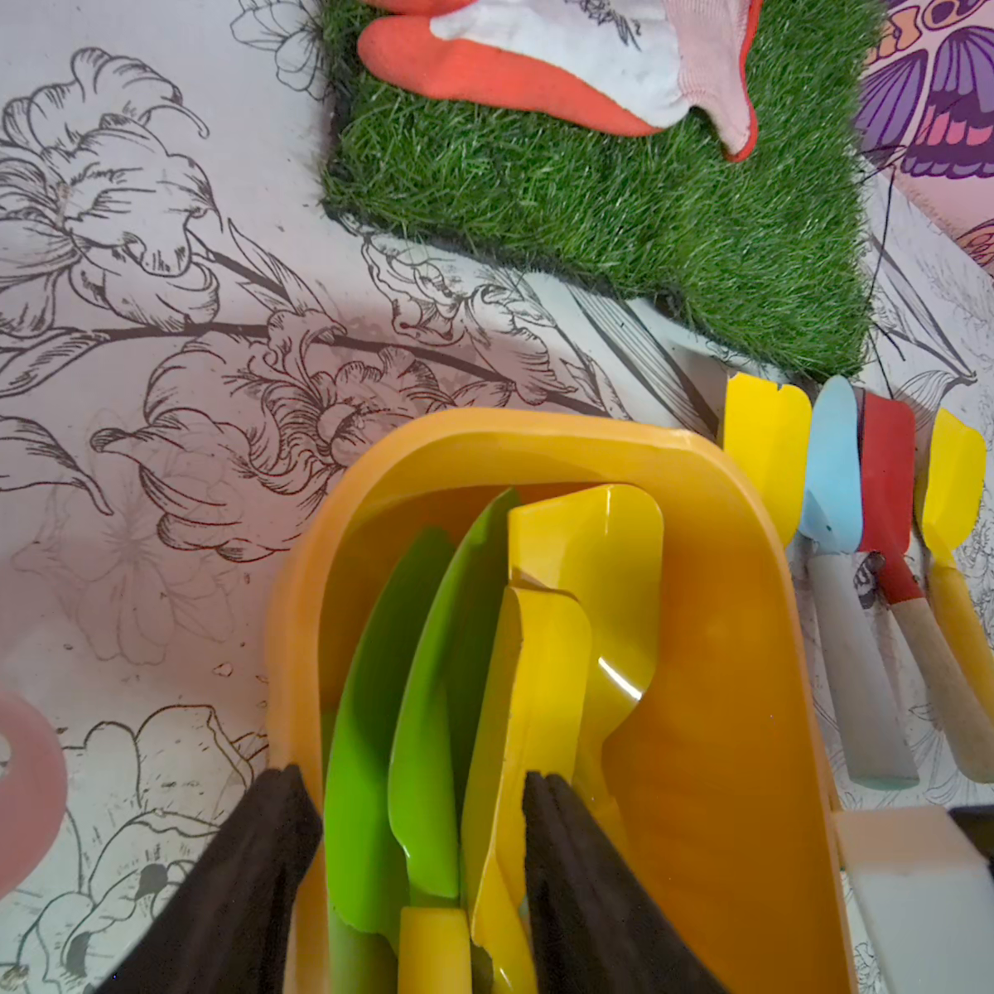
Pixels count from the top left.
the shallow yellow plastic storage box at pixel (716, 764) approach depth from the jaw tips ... 6 centimeters
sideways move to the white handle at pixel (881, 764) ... right by 21 centimeters
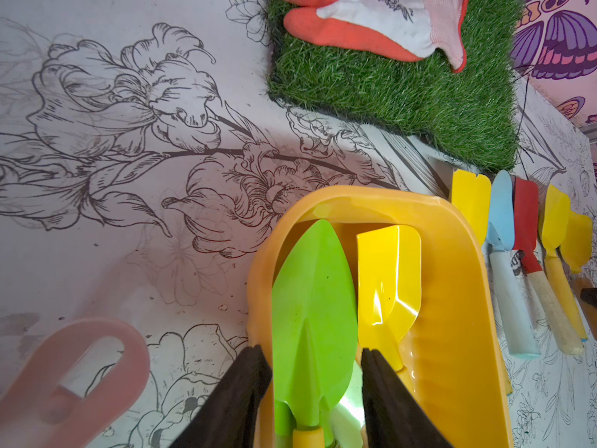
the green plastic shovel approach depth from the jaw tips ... 3 centimeters
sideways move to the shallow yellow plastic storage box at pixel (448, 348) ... right by 9 centimeters
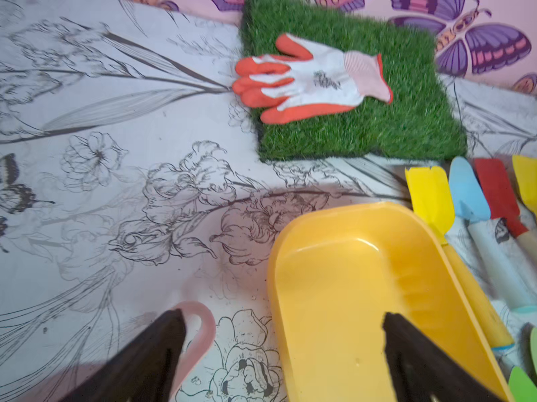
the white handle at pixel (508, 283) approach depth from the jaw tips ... 12 centimeters
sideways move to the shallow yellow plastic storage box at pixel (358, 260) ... right by 8 centimeters
